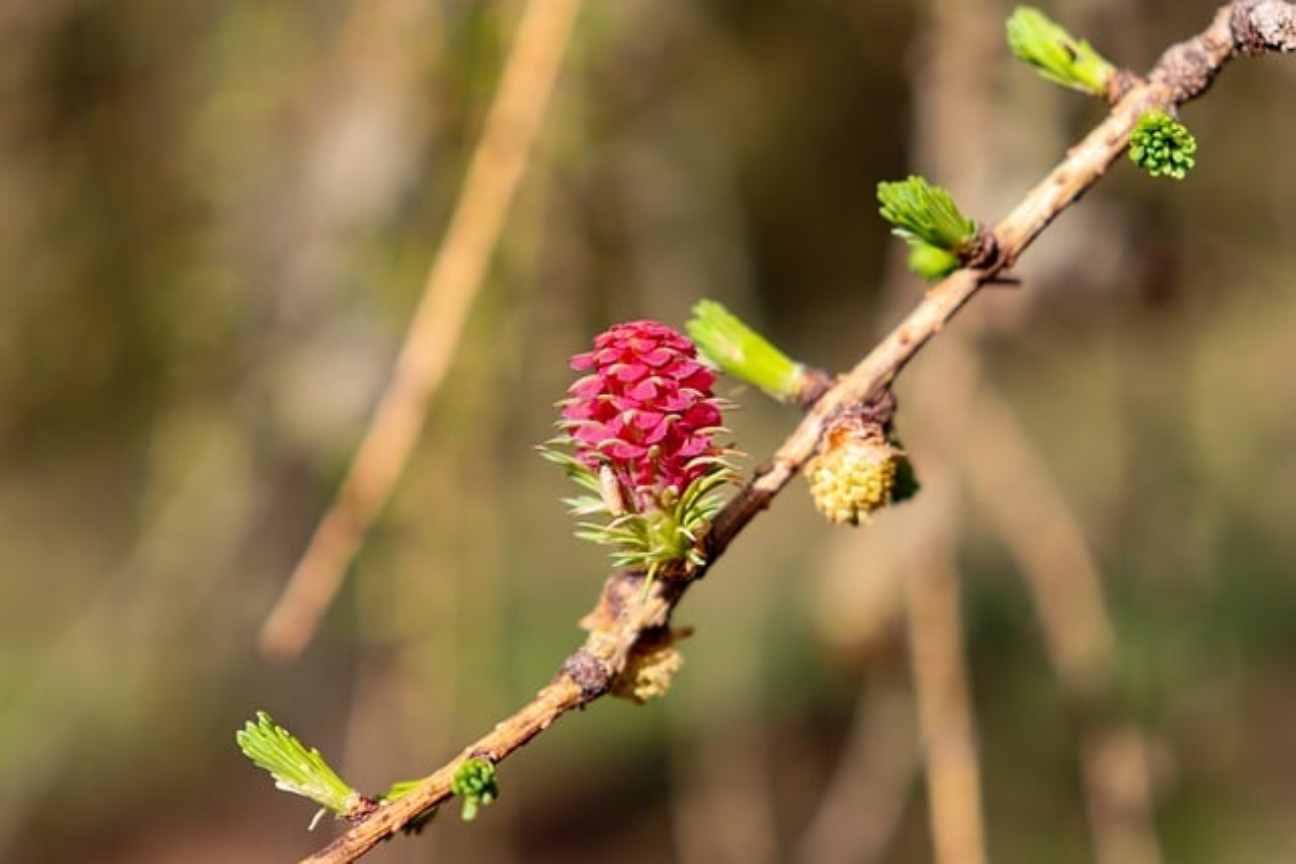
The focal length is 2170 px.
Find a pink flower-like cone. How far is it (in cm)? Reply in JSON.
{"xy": [644, 442], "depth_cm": 16.6}
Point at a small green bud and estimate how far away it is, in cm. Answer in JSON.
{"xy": [744, 351], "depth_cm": 18.1}
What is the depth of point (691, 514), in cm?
16.4
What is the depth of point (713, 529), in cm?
16.8
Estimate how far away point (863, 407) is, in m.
0.170
